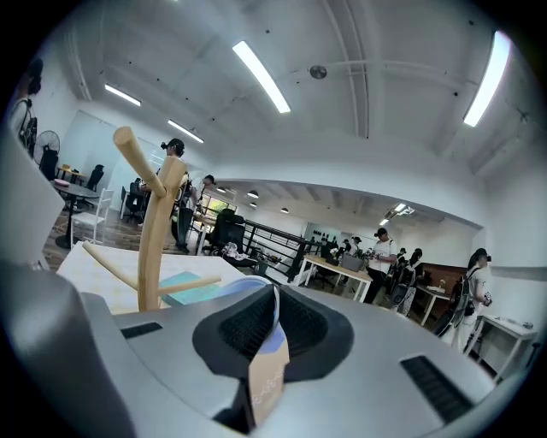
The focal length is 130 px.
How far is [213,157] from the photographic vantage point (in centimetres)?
498.8

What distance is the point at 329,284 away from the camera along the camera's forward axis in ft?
10.73

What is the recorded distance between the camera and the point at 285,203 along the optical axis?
5.56 metres

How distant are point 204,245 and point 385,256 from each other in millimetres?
3824

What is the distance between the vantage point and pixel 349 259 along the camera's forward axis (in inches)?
84.59

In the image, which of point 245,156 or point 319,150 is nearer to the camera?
point 319,150

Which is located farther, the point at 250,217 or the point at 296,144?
the point at 250,217

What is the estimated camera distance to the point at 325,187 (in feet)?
8.97

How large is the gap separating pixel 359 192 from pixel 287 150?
7.054ft

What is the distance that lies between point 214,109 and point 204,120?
847mm

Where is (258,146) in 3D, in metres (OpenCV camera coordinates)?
(-0.579, -2.443, 3.858)

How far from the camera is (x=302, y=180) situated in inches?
114.64

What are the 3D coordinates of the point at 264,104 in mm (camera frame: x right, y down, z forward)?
(-297, -2941, 2599)

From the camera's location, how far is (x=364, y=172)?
2250mm

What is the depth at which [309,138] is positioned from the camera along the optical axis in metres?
2.99

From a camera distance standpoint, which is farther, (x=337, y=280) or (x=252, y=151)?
(x=252, y=151)

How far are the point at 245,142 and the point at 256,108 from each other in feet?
5.22

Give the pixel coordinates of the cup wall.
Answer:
(270,338)
